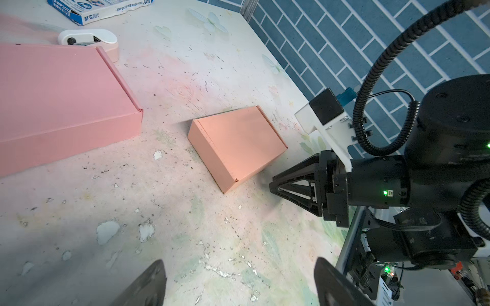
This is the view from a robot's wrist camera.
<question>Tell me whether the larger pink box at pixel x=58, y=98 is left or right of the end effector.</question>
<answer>left</answer>
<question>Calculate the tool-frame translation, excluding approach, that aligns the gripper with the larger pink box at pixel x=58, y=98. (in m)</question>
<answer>0.175 left and 0.069 up</answer>
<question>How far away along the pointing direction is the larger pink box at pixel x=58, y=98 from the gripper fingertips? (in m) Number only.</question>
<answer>0.121</answer>
